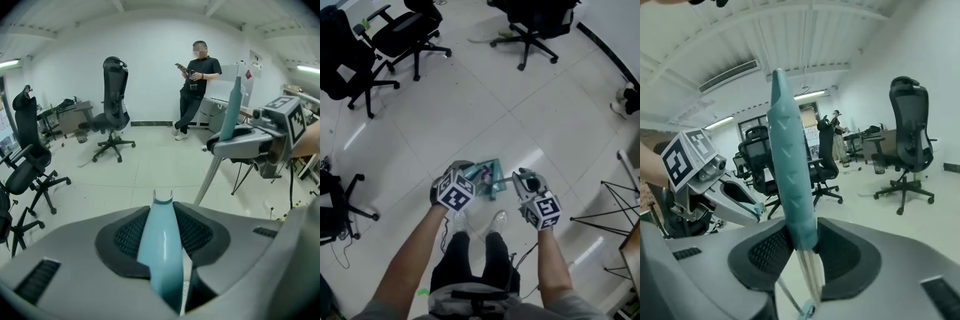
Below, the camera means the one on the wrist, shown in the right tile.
Question: I'd like the distance from the camera to the brush near [792, 167].
Answer: 8 centimeters.

Question: Depth estimate for the point at [856, 98], please.
Answer: 275 centimeters.

Question: I need to know: is the point at [892, 173] nearer the camera than the point at [874, 216] is? True or false?
Answer: False.

Question: The point at [803, 65] and the point at [896, 160]: which one is nearer to the camera?
Answer: The point at [896, 160].

Question: Between the point at [712, 126] and the point at [872, 79], what's closest to the camera?
Answer: The point at [872, 79].

Question: If you stretched a string from the brush near [792, 167] straight to the point at [712, 126], how long would it be?
Answer: 452 centimeters.

